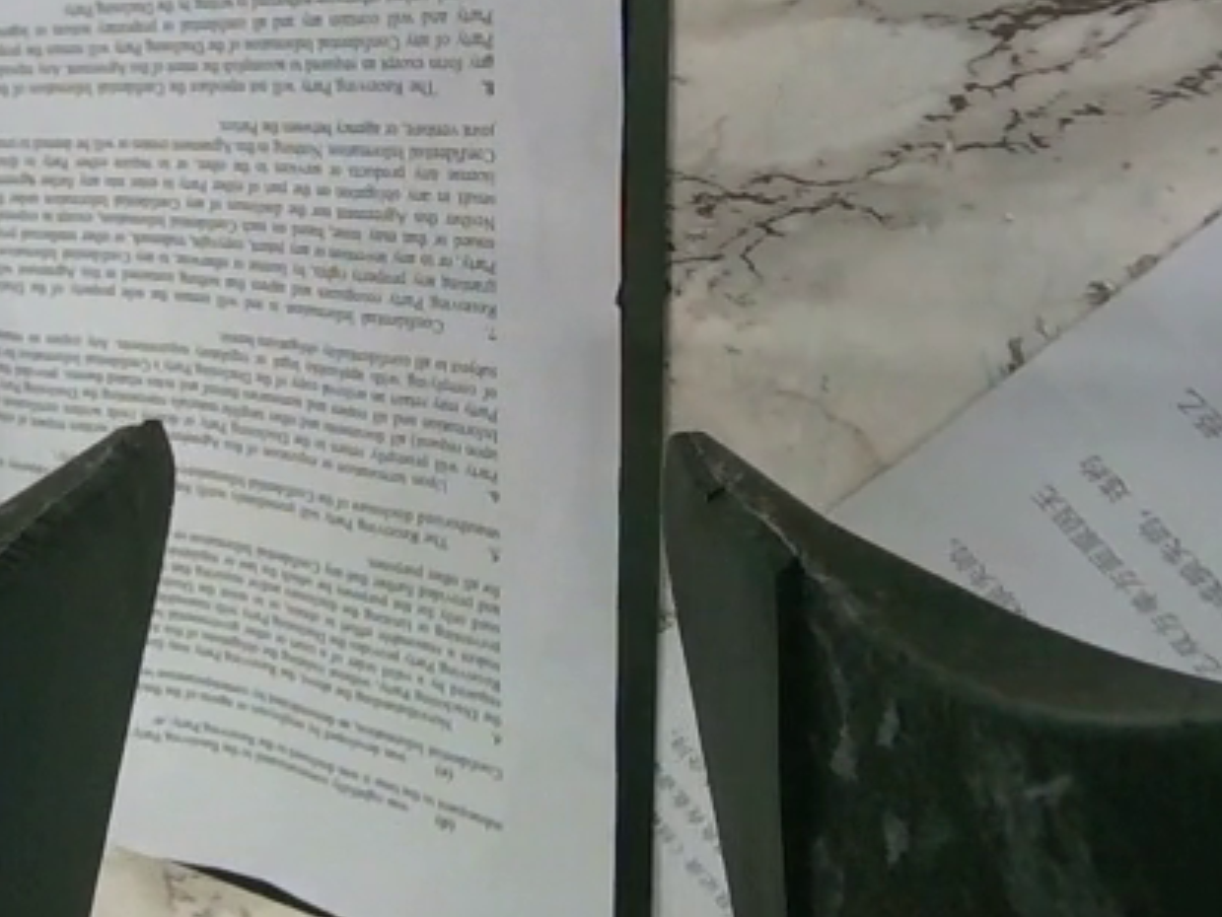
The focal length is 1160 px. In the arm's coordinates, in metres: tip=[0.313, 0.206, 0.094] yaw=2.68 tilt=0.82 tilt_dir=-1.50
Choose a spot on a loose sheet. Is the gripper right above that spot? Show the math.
Loose sheet: pixel (1185, 483)
Spot straight below the gripper: (630, 339)
Gap right in the picture: about 0.091 m
Gap up in the picture: about -0.016 m
Picture right, in the arm's axes = (cos(yaw), sin(yaw)) = (cos(2.68), sin(2.68)) = (-0.895, 0.445)
Picture up, in the arm's axes = (-sin(yaw), cos(yaw)) = (-0.445, -0.895)
Move = gap right * picture right + gap up * picture up = 0.091 * (-0.895, 0.445) + (-0.016) * (-0.445, -0.895) = (-0.074, 0.055) m
Goal = tip + move = (0.313, 0.206) + (-0.074, 0.055) = (0.239, 0.261) m
Length of the move = sqrt((-0.074)^2 + 0.055^2) = 0.092 m
Lined up (within 0.02 m)? 0.092 >= 0.02, so no
